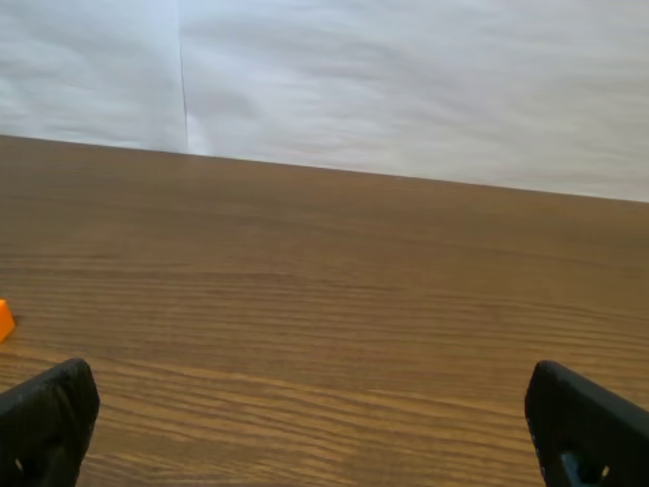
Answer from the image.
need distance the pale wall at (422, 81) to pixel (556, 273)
Estimated: 28.1 cm.

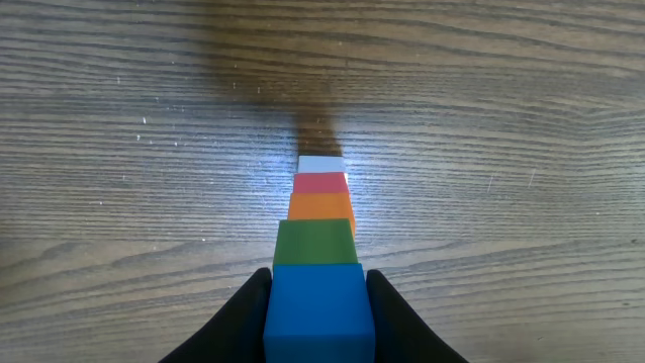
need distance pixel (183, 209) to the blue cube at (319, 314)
Estimated: 15.4 cm.

